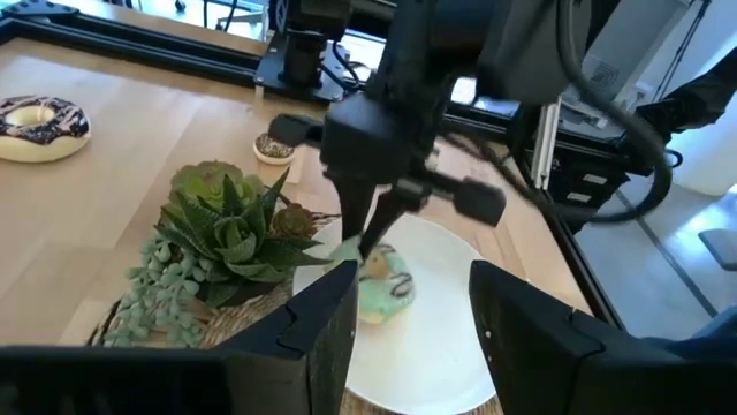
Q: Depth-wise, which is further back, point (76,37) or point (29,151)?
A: point (76,37)
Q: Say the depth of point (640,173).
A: 62.9 cm
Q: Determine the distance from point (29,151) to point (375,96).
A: 33.4 cm
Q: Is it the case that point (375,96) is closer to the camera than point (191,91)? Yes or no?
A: yes
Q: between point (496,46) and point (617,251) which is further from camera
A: point (617,251)
